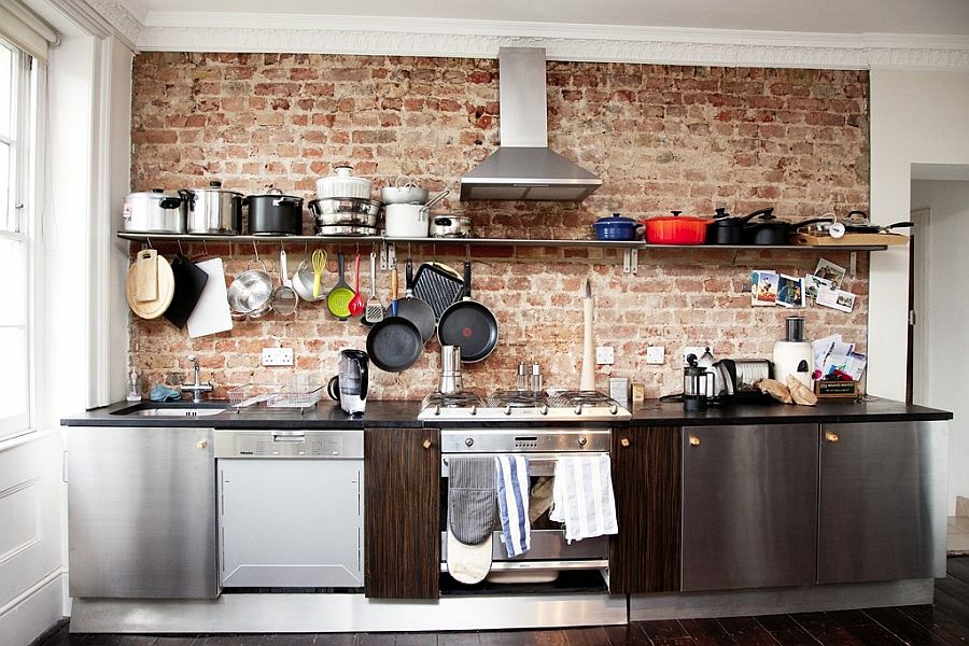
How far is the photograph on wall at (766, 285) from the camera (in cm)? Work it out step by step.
Edges: (764, 270), (764, 306)
Physical size ≈ 20.2 cm
Apparent size = 306 - 270 = 36 px
Focal length ≈ 660 px
Depth = focal length · physical size / apparent size = 660 · 20.2 / 36 = 370.3 cm
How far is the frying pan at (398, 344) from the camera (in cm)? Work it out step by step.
Edges: (365, 345), (424, 345)
Physical size ≈ 30.8 cm
Apparent size = 424 - 365 = 59 px
Depth = focal length · physical size / apparent size = 660 · 30.8 / 59 = 344.5 cm
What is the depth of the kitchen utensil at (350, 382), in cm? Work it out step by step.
Edges: (353, 348), (344, 413)
Physical size ≈ 30.1 cm
Apparent size = √((353 - 344)² + (413 - 348)²) = 66 px
Depth = focal length · physical size / apparent size = 660 · 30.1 / 66 = 301.0 cm
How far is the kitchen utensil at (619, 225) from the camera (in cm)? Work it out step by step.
Edges: (593, 225), (639, 225)
Physical size ≈ 23.8 cm
Apparent size = 639 - 593 = 46 px
Depth = focal length · physical size / apparent size = 660 · 23.8 / 46 = 341.5 cm
